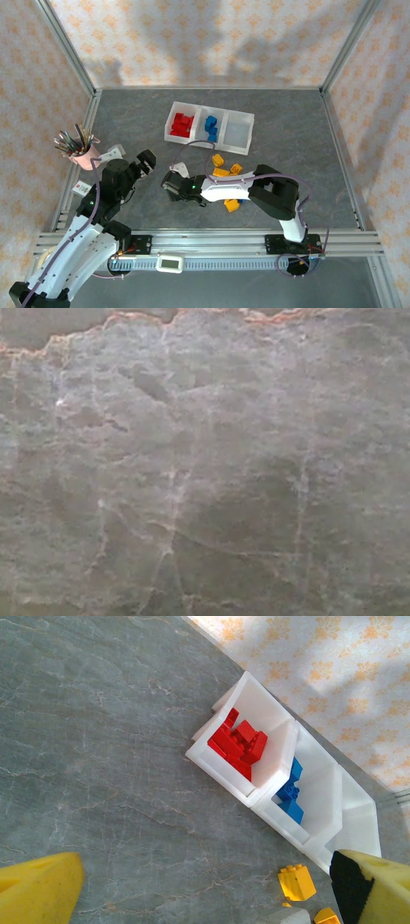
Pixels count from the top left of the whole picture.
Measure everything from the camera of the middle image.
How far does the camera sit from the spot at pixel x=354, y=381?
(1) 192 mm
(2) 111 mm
(2) 111 mm
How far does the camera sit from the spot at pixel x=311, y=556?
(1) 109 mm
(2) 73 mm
(1) 109 mm
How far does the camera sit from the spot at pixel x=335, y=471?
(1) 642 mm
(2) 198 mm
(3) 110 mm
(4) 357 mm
(3) 110 mm
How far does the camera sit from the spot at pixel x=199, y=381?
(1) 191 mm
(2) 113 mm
(2) 113 mm
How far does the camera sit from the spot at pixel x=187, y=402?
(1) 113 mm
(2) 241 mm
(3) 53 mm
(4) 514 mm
(1) 113 mm
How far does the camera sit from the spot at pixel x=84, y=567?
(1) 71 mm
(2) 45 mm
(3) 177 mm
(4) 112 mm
(4) 112 mm
